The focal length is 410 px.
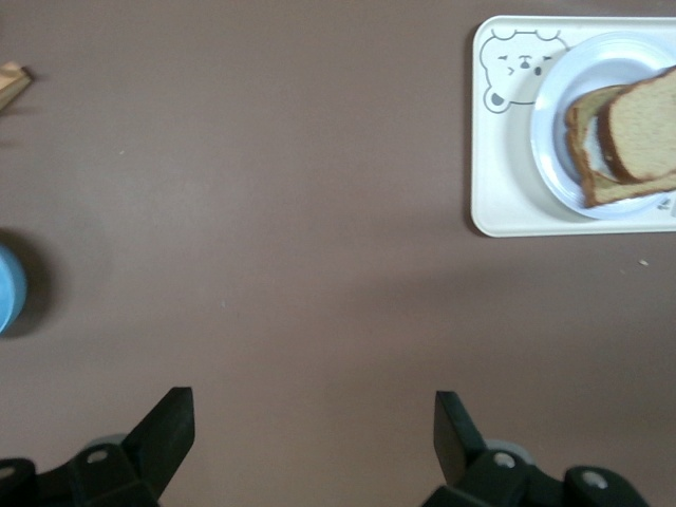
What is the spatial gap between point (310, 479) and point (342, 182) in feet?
1.307

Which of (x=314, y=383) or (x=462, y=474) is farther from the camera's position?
(x=314, y=383)

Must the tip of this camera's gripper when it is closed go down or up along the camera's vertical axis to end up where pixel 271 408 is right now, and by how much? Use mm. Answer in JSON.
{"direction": "down", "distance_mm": 135}

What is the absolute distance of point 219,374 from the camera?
1.720ft

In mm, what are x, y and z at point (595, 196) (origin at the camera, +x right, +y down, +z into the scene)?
(304, -73, 486)

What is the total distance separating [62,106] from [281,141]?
10.03 inches

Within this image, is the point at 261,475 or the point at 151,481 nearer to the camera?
the point at 151,481

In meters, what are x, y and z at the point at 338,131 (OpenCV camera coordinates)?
(-0.003, -0.155, 0.501)

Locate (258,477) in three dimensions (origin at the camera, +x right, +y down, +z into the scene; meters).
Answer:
(-0.111, 0.295, 0.545)

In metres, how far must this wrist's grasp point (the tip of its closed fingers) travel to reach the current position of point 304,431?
0.416

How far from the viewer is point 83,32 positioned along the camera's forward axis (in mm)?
464

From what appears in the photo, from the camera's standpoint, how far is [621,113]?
449 mm

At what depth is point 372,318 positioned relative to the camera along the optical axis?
533 mm

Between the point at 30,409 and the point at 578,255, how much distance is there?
2.410 feet

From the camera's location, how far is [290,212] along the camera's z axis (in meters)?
0.508

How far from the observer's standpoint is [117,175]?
0.486 metres

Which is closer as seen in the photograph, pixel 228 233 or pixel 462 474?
pixel 462 474

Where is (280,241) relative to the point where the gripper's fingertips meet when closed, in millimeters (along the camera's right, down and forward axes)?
(-66, -83, 347)

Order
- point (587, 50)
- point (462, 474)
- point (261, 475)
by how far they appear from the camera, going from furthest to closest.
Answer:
point (261, 475) → point (587, 50) → point (462, 474)

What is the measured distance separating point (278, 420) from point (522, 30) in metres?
0.588

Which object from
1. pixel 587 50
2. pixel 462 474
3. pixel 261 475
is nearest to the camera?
pixel 462 474

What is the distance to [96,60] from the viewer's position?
469mm

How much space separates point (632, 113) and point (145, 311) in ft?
2.014

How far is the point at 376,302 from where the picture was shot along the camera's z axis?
1.741 feet

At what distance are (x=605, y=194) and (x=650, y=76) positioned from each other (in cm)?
16.1

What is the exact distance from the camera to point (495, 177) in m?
0.524

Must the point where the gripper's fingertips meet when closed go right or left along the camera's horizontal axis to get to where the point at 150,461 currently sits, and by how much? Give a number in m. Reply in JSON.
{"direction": "left", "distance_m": 0.045}
